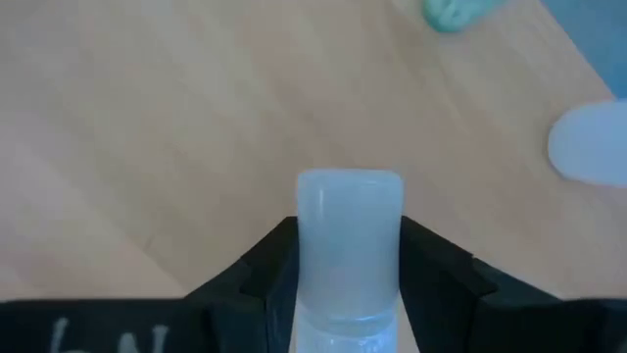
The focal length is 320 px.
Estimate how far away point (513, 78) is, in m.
0.135
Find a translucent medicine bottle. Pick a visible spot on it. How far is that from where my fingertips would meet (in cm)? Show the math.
Where the fingertips would meet: at (342, 229), depth ~ 10.9 cm
Translucent medicine bottle: at (349, 244), depth ~ 9.0 cm
Forward = object depth - fingertip depth = 9.0 - 10.9 = -1.9 cm
Right of the fingertips ~ 0.0 cm
Down from the fingertips ~ 0.1 cm
Straight-line distance = sqrt(forward**2 + right**2 + down**2) = sqrt((-1.9)**2 + 0.0**2 + 0.1**2) = 1.9 cm
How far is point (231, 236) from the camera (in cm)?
13.6
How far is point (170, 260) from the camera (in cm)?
13.5
